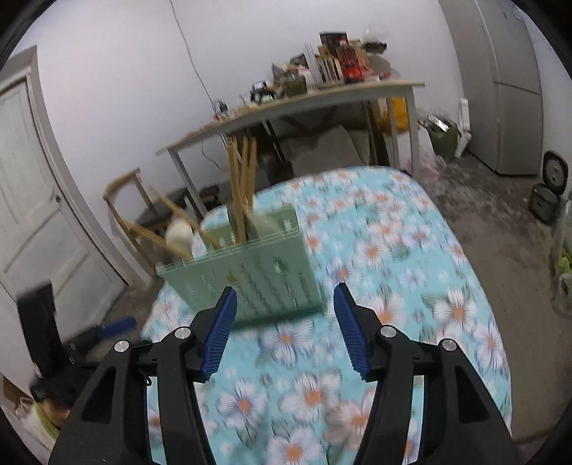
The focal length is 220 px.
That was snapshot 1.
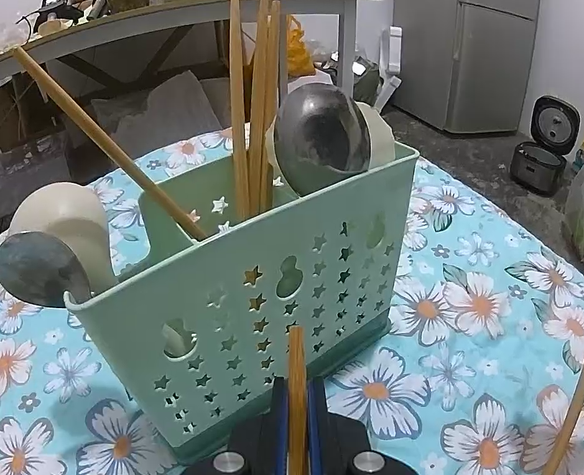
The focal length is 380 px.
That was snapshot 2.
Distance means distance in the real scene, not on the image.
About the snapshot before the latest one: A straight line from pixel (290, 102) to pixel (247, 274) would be 0.67 m long.
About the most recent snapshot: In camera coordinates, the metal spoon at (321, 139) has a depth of 0.17 m.
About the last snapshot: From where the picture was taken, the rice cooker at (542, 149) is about 1.48 m away.
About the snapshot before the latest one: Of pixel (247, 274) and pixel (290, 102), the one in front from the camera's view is pixel (247, 274).
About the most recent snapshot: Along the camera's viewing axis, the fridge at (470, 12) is 1.47 m out.
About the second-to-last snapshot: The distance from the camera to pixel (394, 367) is 0.06 m.
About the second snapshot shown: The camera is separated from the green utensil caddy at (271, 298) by 0.18 m.
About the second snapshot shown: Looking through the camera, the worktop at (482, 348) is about 0.25 m away.
